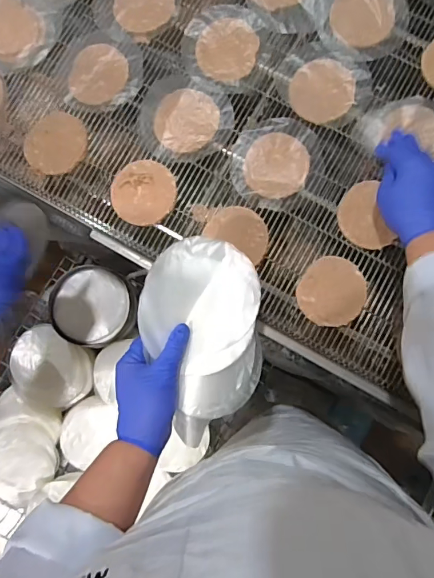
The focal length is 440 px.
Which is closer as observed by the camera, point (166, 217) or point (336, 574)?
point (336, 574)

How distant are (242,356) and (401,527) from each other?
0.25 m

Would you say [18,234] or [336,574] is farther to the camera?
[18,234]

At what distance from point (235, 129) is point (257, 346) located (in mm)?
290

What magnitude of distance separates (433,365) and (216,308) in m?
0.21

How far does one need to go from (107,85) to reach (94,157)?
0.10 meters

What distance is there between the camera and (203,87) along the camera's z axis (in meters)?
0.57

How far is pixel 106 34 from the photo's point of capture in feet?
1.92

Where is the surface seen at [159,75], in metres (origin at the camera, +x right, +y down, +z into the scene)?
(-0.077, -0.287, 0.573)

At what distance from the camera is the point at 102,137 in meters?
0.57

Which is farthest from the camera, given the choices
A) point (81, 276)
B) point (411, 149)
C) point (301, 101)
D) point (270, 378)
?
point (270, 378)

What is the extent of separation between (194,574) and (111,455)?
22.1cm

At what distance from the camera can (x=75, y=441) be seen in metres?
0.82

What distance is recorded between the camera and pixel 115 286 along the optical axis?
0.79 meters

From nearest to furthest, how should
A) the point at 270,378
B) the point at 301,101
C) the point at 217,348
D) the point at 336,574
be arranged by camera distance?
the point at 336,574 → the point at 217,348 → the point at 301,101 → the point at 270,378

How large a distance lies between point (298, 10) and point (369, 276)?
0.37 metres

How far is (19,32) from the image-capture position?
1.924 ft

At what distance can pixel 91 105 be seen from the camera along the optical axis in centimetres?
57.6

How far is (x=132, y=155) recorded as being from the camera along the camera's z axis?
22.54 inches

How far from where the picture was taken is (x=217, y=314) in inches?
18.47

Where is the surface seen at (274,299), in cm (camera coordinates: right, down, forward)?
(7.3, 1.3, 55.0)

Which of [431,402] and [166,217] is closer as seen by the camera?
[431,402]

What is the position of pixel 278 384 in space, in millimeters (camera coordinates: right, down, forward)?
(193, 300, 1390)
